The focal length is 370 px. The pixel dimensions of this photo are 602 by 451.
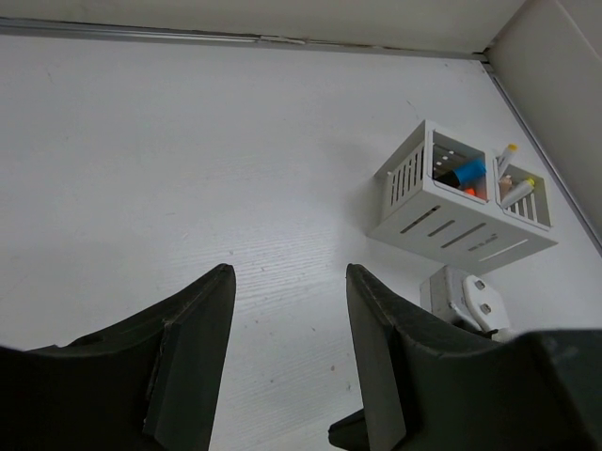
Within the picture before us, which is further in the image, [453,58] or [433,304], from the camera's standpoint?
[453,58]

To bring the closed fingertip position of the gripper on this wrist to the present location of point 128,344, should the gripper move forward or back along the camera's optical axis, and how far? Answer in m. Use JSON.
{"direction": "back", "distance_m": 0.082}

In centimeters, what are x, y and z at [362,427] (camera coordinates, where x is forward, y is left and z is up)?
(27.3, -4.4, -14.7)

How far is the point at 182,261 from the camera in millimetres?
405

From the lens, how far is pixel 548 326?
543 millimetres

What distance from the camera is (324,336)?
42.1cm

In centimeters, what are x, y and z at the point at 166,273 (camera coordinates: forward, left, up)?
(39.4, 14.7, -4.6)

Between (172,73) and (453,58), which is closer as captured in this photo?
(172,73)

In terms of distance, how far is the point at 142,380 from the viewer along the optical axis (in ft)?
0.213

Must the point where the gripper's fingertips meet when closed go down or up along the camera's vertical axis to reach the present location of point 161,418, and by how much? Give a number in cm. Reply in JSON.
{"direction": "down", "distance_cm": 2.1}

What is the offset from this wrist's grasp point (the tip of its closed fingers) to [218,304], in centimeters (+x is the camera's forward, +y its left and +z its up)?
(-2.9, 2.2, -0.8)

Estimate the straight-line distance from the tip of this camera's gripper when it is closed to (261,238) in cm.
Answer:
30.2

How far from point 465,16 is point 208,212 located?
659 mm

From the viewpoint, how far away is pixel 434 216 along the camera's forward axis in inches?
16.98

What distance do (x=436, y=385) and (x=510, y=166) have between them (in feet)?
1.638

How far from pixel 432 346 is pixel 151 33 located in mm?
613

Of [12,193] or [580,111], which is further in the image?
[580,111]

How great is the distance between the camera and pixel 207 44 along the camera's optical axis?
0.559m

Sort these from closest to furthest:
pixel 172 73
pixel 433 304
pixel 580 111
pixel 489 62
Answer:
pixel 433 304 → pixel 172 73 → pixel 580 111 → pixel 489 62

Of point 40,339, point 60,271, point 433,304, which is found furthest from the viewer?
point 60,271

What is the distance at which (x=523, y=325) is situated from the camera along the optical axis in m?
0.527

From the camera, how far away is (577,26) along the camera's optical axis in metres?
0.686

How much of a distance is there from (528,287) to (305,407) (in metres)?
0.402

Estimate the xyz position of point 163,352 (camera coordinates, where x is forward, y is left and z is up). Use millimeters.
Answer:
(74, 28, -25)

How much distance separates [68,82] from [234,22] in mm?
271

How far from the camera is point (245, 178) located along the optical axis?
1.563ft

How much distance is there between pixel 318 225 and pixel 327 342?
0.490 ft
